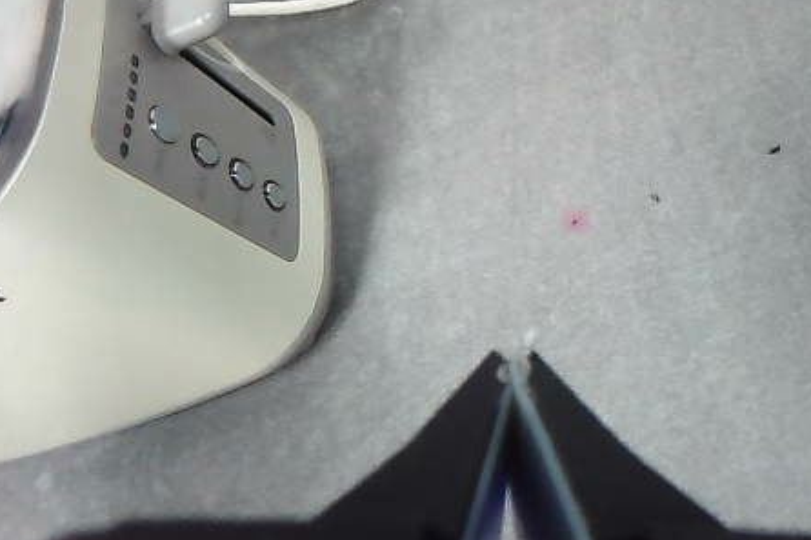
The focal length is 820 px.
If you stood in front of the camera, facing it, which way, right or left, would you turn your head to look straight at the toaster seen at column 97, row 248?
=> right
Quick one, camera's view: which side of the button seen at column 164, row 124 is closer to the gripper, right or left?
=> right
